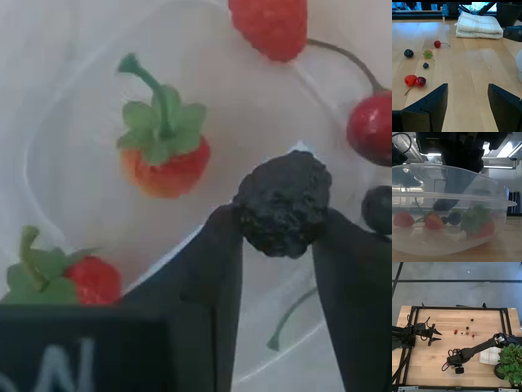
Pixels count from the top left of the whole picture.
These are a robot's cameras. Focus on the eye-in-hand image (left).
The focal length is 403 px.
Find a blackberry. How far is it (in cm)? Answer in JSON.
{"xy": [284, 203], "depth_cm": 9.7}
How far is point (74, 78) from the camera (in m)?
0.144
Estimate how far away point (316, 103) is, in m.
0.140
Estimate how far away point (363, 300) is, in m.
0.072
